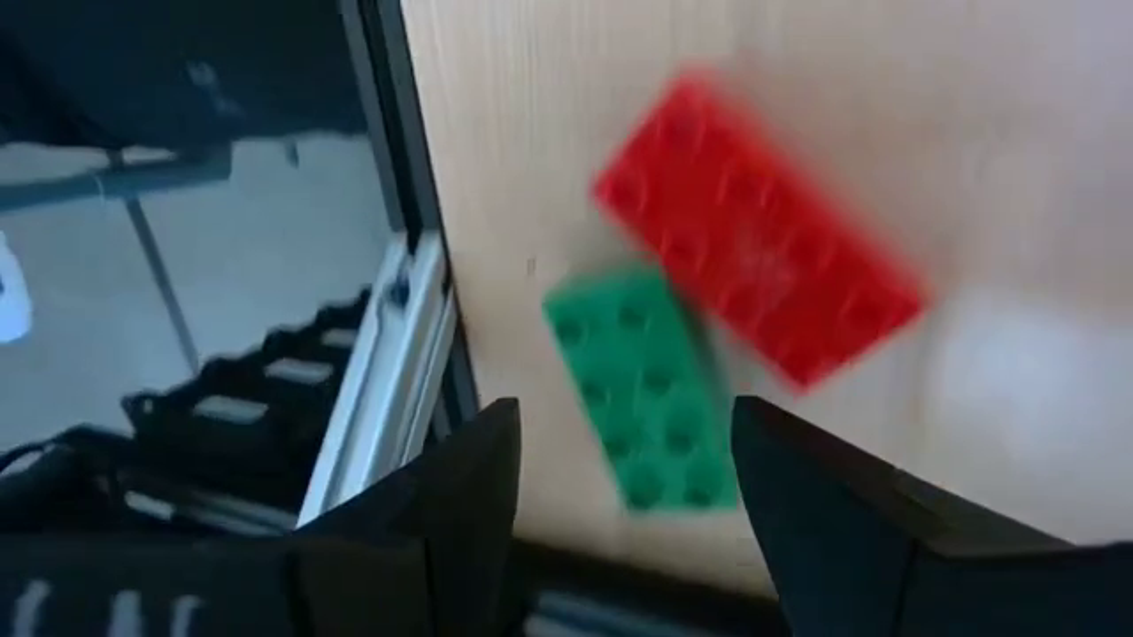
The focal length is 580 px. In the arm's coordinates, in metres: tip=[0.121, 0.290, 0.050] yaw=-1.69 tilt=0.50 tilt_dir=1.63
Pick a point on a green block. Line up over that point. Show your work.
Green block: at (650, 395)
Going straight down, the gripper lands at: (679, 350)
Error right in the picture ≈ -0.006 m
Error up in the picture ≈ -0.013 m
Picture right, in the arm's axes = (cos(yaw), sin(yaw)) = (cos(-1.69), sin(-1.69)) = (-0.119, -0.993)
Picture up, in the arm's axes = (-sin(yaw), cos(yaw)) = (0.993, -0.119)
Move = error right · picture right + error up · picture up = -0.006 · (-0.119, -0.993) + (-0.013) · (0.993, -0.119) = (-0.012, 0.008) m
Target = tip + move = (0.121, 0.290) + (-0.012, 0.008) = (0.109, 0.298) m
Length of the move = √((-0.012)² + 0.008²) = 0.014 m
Lined up already (within 0.02 m)? 0.014 < 0.02, so yes
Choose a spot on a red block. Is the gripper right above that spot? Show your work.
Red block: at (749, 237)
Going straight down, the gripper lands at: (679, 350)
Error right in the picture ≈ 0.013 m
Error up in the picture ≈ 0.030 m
Picture right, in the arm's axes = (cos(yaw), sin(yaw)) = (cos(-1.69), sin(-1.69)) = (-0.119, -0.993)
Picture up, in the arm's axes = (-sin(yaw), cos(yaw)) = (0.993, -0.119)
Move = error right · picture right + error up · picture up = 0.013 · (-0.119, -0.993) + 0.030 · (0.993, -0.119) = (0.028, -0.016) m
Target = tip + move = (0.121, 0.290) + (0.028, -0.016) = (0.149, 0.274) m
Length of the move = √(0.028² + (-0.016)²) = 0.032 m
Lined up (within 0.02 m)? 0.032 ≥ 0.02, so no
